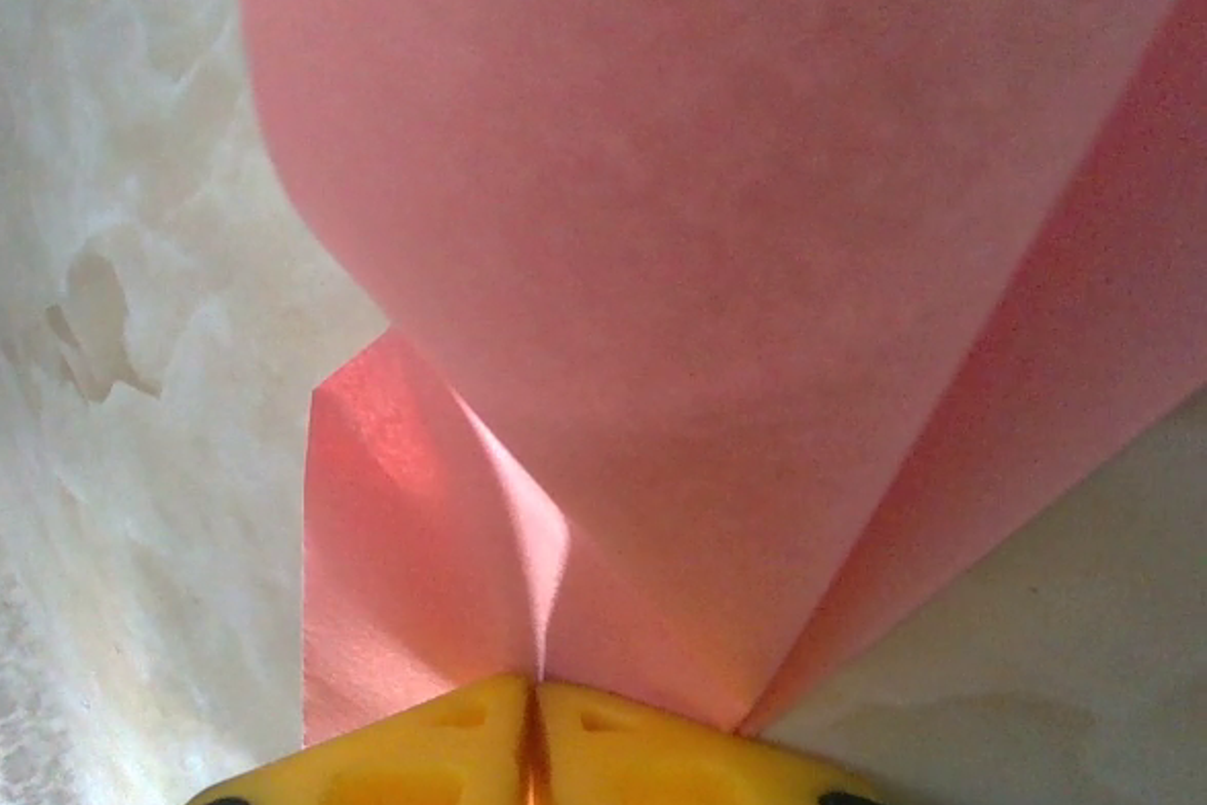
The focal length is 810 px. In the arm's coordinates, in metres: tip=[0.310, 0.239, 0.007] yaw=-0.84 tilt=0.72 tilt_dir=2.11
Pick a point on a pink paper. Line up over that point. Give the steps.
Pink paper: pixel (698, 183)
Where the gripper would land: (555, 714)
Error right in the image ≈ 0.017 m
Error up in the image ≈ 0.060 m
Image right, in the arm's axes = (cos(yaw), sin(yaw)) = (cos(-0.84), sin(-0.84)) = (0.667, -0.745)
Image up, in the arm's axes = (-sin(yaw), cos(yaw)) = (0.745, 0.667)
Move = error right * image right + error up * image up = 0.017 * (0.667, -0.745) + 0.060 * (0.745, 0.667) = (0.056, 0.027) m
New position = tip + move = (0.310, 0.239) + (0.056, 0.027) = (0.366, 0.266) m
Distance to move = sqrt(0.056^2 + 0.027^2) = 0.062 m
Lined up before the move (within 0.02 m)? 0.062 >= 0.02, so no
